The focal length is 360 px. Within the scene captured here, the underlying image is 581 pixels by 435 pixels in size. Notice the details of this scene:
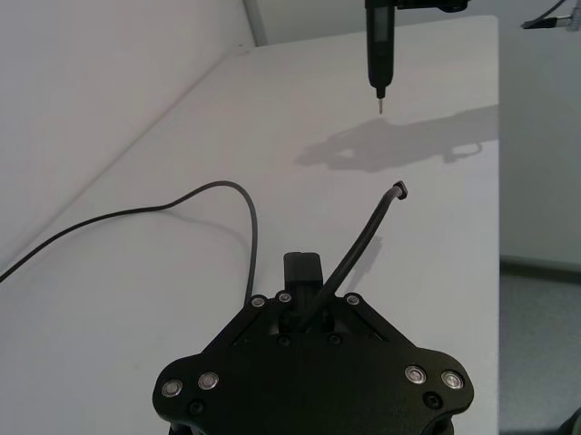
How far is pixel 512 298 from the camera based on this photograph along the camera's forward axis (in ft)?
3.540

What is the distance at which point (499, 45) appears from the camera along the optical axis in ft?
2.453

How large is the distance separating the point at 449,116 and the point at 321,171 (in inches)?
6.46

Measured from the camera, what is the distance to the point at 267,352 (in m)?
0.111

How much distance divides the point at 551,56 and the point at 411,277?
0.749 meters

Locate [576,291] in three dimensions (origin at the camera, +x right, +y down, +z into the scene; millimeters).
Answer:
(855, 216, 1051)

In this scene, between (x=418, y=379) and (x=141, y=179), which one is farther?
(x=141, y=179)

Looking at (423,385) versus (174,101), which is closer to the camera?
(423,385)

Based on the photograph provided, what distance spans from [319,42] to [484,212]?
1.749 feet

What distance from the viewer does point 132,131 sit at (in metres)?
0.568

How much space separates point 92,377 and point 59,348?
0.166 feet

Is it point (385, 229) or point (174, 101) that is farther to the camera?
point (174, 101)

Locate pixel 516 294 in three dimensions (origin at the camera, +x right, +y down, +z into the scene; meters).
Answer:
(0.695, 0.231, 1.086)

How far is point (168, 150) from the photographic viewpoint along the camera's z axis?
509 millimetres

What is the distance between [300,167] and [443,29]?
40.7cm

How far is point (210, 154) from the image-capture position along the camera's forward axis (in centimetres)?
47.4

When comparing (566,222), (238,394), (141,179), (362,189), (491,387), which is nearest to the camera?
(238,394)

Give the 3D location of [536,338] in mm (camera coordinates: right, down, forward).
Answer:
(684, 332, 980)

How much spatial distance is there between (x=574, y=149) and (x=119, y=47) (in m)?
0.976

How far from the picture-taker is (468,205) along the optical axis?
0.306 meters

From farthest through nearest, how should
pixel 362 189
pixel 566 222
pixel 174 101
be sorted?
pixel 566 222
pixel 174 101
pixel 362 189

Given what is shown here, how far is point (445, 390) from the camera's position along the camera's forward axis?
3.90 inches

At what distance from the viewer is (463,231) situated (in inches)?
11.28
